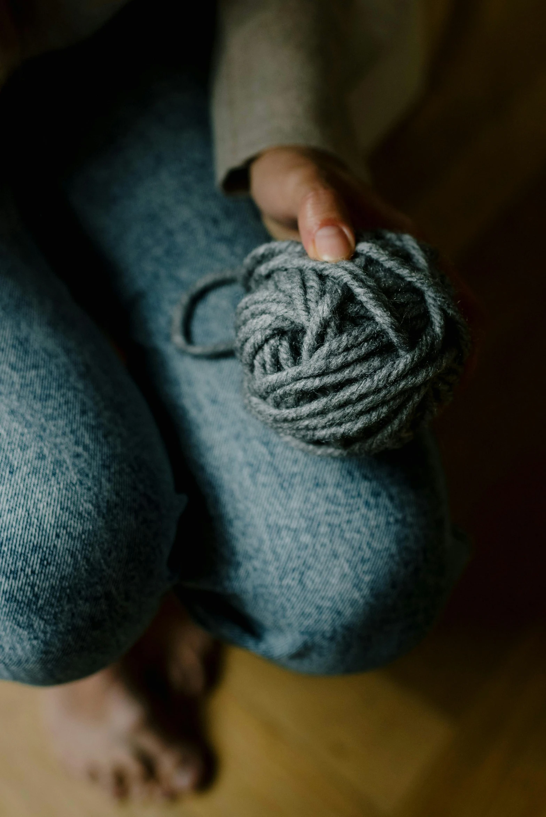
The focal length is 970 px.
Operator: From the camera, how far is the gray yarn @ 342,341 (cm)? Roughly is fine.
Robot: 37
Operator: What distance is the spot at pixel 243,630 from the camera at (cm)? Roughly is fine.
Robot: 47
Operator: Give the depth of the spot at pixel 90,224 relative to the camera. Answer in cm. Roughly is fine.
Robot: 50
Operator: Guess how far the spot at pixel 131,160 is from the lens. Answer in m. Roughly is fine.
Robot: 0.50
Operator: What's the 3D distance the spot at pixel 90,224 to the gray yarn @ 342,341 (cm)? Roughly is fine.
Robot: 20
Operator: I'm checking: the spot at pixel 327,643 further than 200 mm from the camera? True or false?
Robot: true
